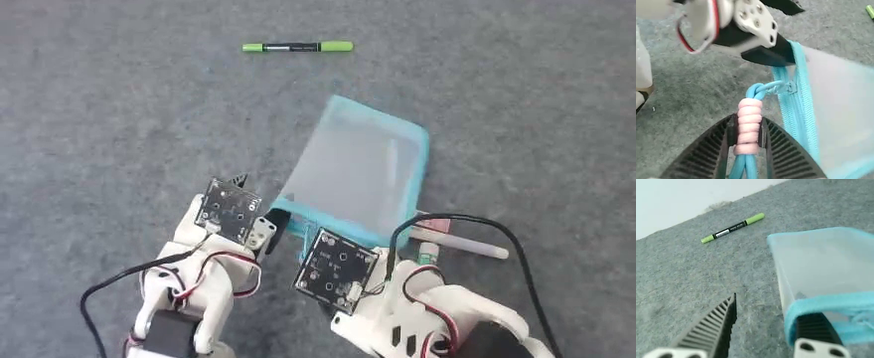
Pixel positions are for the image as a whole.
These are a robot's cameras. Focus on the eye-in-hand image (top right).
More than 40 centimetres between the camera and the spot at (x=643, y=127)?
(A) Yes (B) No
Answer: B
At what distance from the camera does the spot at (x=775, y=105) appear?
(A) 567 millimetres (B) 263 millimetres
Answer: B
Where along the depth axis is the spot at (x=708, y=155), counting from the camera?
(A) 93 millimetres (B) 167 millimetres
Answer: A
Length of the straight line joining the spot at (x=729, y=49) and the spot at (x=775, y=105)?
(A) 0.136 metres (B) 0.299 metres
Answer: A
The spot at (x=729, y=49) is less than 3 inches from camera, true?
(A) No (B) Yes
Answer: A
